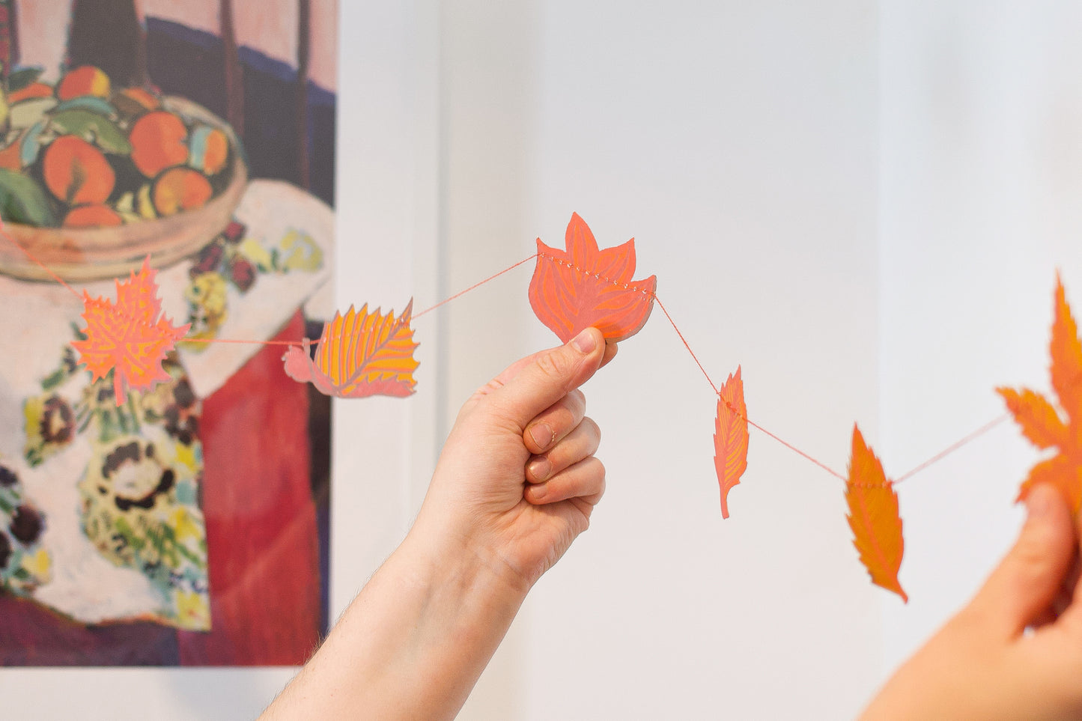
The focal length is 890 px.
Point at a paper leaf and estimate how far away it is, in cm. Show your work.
Pixel: (873, 516)
Opposite edges: (853, 425), (901, 599)
Size in pixels = √((901 − 853)² + (599 − 425)²) = 180 px
Physical size ≈ 9.5 cm
Distance from the camera = focal length × physical size ÷ size in pixels = 890 × 9.5 ÷ 180 = 47.0 cm
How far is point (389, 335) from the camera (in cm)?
58.4
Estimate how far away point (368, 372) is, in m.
0.589
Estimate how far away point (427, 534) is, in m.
0.610
